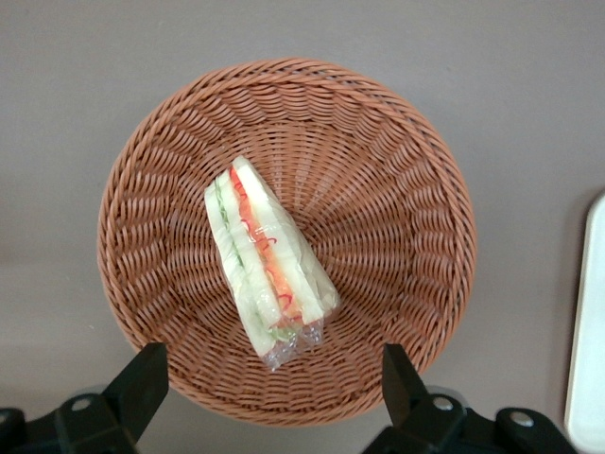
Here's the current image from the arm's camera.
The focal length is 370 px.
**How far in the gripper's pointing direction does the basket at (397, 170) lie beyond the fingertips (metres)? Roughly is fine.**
Around 0.15 m to go.

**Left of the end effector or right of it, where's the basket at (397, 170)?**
I'd say right.

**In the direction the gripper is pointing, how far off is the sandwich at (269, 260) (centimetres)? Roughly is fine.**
8 cm or so.

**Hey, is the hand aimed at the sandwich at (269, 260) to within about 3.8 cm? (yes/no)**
yes

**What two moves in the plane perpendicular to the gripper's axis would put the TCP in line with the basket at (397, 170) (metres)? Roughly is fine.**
Move the gripper 0.09 m right and 0.08 m up.

